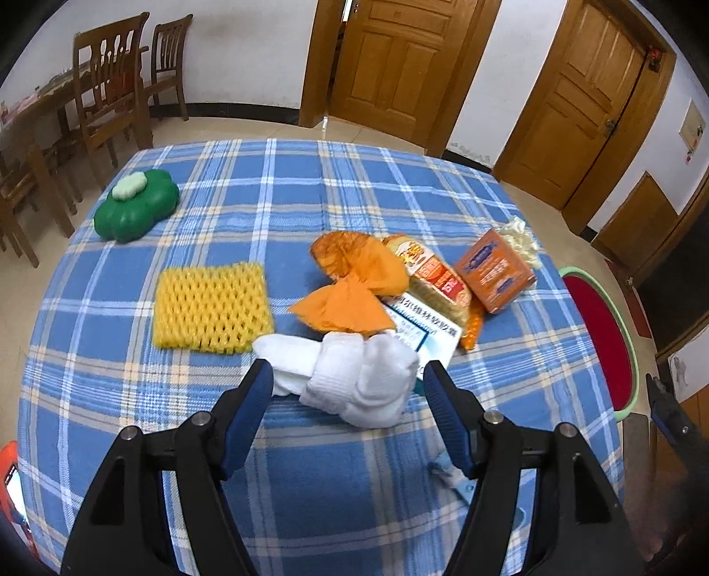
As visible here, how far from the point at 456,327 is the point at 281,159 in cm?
26.1

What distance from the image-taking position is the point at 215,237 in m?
0.202

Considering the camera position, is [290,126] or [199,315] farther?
[290,126]

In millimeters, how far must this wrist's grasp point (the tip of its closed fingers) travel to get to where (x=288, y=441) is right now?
58

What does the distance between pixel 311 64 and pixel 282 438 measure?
186.6 centimetres

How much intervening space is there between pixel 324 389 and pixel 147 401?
115 mm

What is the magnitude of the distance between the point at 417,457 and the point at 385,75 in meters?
2.041

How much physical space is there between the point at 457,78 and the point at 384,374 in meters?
1.755

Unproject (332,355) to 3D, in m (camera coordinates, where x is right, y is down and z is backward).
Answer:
(-0.008, 0.028, -0.119)

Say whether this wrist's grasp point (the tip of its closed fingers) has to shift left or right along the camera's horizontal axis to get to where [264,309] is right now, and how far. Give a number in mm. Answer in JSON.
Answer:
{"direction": "left", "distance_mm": 52}

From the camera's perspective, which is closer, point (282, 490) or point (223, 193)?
point (282, 490)

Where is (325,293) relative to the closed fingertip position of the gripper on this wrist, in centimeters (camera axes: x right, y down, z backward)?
(-1.4, -3.4, -2.2)

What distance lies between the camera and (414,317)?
0.168m

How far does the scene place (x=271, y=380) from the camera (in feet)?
0.356

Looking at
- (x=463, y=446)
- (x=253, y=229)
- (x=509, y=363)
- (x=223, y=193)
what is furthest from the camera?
(x=223, y=193)

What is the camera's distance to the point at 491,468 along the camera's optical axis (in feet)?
0.171

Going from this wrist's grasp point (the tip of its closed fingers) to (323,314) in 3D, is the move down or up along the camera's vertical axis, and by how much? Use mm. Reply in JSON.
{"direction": "up", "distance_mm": 24}

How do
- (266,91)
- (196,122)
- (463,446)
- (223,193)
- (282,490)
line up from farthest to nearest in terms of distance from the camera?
(196,122)
(266,91)
(223,193)
(282,490)
(463,446)

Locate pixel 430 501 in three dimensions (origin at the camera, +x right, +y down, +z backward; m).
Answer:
(0.046, 0.122, -0.120)

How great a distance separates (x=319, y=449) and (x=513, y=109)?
1.852 m

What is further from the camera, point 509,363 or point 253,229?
point 253,229

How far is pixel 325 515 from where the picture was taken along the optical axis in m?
0.109

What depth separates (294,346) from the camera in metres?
0.125

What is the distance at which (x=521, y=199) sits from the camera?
1.648 m

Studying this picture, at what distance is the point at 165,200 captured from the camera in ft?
0.643

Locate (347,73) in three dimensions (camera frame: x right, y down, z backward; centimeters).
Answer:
(-2.5, -155.6, -146.8)

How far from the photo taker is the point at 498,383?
0.171m
